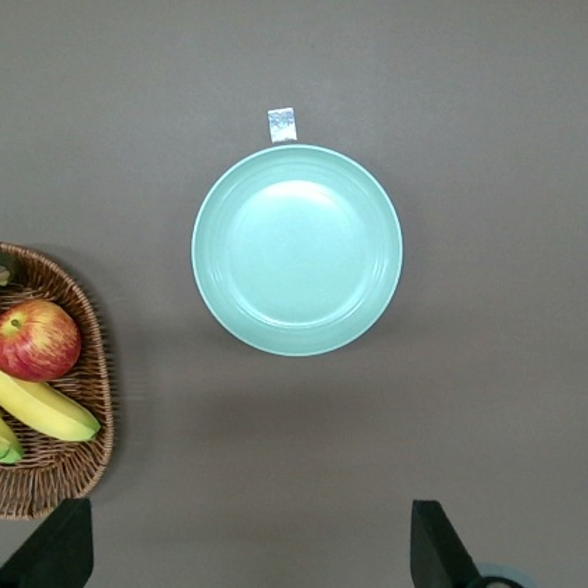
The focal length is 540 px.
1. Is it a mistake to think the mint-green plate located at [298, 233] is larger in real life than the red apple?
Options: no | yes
no
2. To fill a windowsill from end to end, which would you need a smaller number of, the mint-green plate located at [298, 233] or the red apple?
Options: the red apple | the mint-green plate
the mint-green plate
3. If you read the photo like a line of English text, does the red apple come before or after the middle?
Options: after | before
before
